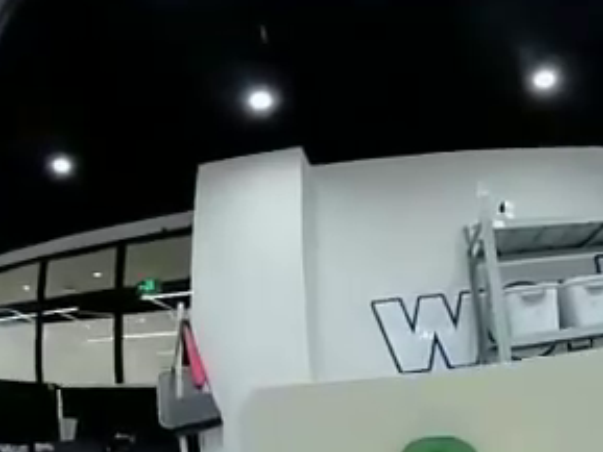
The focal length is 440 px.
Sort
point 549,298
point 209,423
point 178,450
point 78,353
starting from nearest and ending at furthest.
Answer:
point 549,298 < point 209,423 < point 178,450 < point 78,353

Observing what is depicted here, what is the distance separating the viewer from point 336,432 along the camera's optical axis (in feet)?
0.417

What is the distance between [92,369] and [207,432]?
1728mm

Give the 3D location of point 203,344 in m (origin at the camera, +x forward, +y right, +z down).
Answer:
(2.448, -0.590, 0.653)

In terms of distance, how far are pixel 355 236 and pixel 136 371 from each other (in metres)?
2.077

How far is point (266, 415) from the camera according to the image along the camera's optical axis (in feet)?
0.442

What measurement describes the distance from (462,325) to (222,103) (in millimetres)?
2163

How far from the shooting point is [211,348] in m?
2.427

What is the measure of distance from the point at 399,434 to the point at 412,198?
8.885ft

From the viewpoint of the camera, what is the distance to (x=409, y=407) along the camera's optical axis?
12.4cm

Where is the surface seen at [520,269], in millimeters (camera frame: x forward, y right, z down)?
(2401, 1305, 250)

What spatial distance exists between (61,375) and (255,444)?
4.191 m

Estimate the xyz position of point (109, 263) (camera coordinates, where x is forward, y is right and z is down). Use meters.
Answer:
(3.704, -1.754, 0.272)

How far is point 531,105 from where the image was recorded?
270.7cm

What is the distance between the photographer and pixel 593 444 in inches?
4.05

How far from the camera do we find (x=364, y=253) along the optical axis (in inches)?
105.76

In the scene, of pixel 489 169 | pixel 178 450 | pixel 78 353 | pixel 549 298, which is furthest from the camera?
pixel 78 353

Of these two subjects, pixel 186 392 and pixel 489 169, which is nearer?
pixel 186 392

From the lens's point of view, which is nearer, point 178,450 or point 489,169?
point 178,450

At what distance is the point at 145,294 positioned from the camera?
3.480 metres

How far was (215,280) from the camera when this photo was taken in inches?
101.11

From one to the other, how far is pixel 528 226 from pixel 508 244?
258 millimetres

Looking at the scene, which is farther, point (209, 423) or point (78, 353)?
point (78, 353)
